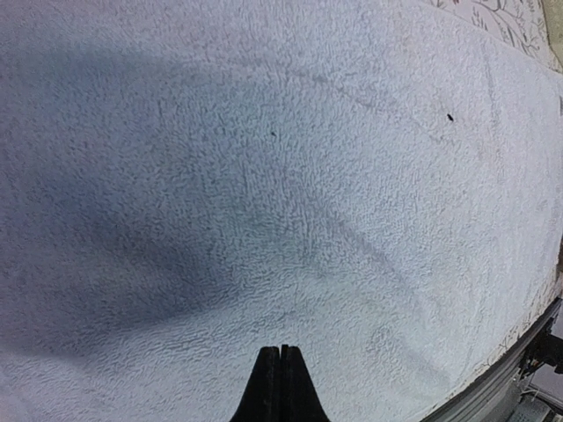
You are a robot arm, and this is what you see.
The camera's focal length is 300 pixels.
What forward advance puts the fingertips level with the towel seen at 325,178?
approximately 59 mm

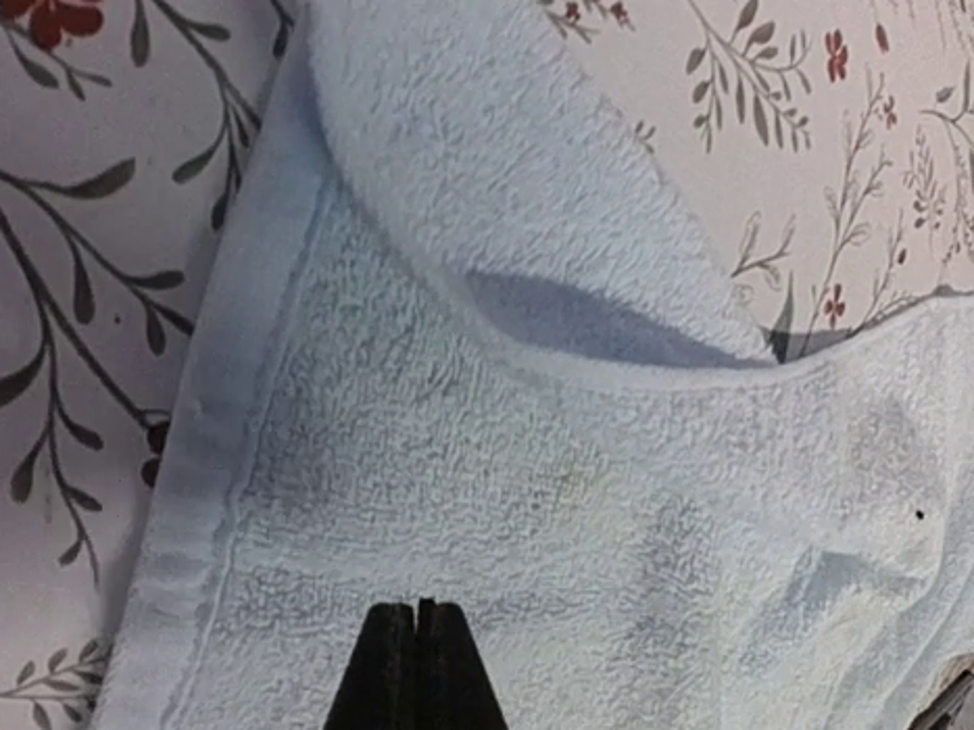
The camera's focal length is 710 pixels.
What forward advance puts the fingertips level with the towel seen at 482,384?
approximately 48 mm

